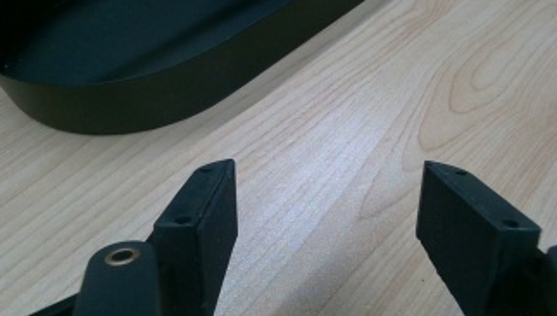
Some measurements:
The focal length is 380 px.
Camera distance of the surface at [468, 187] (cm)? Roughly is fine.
8 cm
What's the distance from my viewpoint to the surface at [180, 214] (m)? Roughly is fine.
0.07 m
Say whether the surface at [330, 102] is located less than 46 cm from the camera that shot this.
yes
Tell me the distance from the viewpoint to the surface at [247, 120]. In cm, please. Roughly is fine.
18 cm
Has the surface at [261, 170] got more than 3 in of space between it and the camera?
yes
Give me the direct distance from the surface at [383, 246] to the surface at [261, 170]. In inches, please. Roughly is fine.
2 in
